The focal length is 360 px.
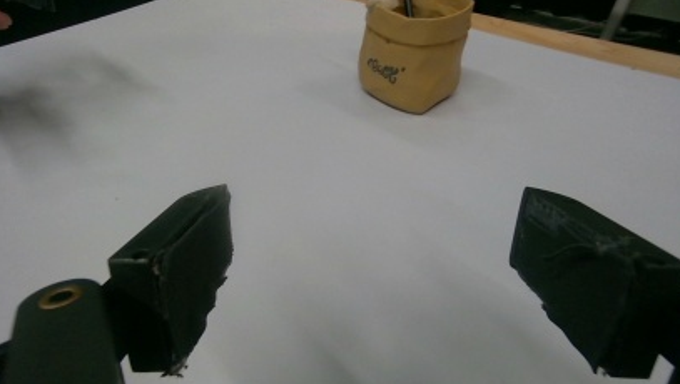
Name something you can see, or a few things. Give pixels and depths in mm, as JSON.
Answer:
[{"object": "pot", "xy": [415, 47], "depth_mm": 256}]

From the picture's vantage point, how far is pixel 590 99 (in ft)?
0.967

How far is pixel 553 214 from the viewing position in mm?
81

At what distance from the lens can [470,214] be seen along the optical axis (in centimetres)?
21.9

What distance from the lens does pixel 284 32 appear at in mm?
428

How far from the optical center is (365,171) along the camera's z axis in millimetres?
251

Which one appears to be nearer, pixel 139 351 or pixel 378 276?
pixel 139 351

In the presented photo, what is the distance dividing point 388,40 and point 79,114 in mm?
282

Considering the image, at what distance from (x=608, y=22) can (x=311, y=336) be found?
168.5cm

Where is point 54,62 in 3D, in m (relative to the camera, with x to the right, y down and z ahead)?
(-0.323, -0.147, 0.402)

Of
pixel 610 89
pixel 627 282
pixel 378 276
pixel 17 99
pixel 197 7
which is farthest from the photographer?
pixel 197 7

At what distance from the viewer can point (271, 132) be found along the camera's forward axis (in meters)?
0.288

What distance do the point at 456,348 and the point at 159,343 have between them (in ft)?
0.456

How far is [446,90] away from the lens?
0.960ft

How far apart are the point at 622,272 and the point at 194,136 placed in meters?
0.289

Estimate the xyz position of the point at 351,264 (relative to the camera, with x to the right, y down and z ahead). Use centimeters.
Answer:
(0.6, 4.0, 20.0)

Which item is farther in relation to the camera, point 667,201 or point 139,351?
point 667,201

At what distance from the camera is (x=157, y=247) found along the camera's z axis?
2.57 inches
